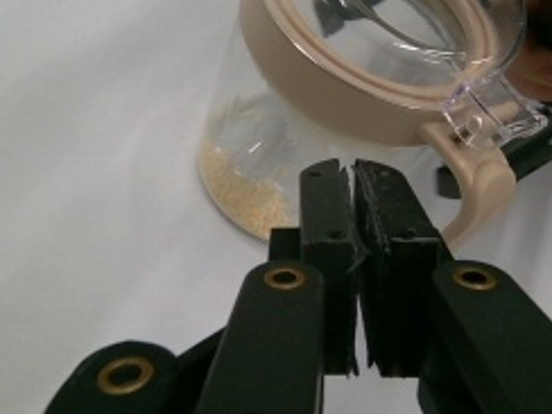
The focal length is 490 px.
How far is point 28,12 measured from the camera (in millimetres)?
216

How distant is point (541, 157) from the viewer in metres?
0.155

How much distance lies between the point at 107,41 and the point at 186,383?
196 millimetres

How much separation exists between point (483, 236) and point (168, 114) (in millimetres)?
159

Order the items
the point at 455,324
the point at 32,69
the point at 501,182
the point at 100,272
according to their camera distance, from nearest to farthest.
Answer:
1. the point at 455,324
2. the point at 501,182
3. the point at 100,272
4. the point at 32,69

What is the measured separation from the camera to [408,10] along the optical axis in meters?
0.150

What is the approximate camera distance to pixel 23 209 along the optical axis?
0.577 ft

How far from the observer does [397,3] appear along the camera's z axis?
5.93 inches

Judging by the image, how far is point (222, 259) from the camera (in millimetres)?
190

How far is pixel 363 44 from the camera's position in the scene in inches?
5.16

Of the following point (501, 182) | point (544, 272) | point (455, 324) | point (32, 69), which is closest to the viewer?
point (455, 324)

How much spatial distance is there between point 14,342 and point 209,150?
100 millimetres

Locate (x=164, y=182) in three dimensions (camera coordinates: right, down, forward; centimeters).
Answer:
(-4.4, -1.0, 19.8)

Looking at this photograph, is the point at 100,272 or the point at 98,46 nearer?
the point at 100,272

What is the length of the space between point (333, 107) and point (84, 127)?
0.115 m

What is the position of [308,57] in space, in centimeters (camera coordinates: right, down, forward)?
(0.8, -3.7, 12.1)

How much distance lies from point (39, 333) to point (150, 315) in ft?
0.112

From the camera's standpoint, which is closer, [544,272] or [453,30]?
[453,30]

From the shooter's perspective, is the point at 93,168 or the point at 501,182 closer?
the point at 501,182

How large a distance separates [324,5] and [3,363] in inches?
5.57

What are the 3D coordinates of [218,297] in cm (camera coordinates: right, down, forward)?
(-2.1, 3.3, 18.2)

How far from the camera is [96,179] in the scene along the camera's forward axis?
189 mm

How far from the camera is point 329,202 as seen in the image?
92mm
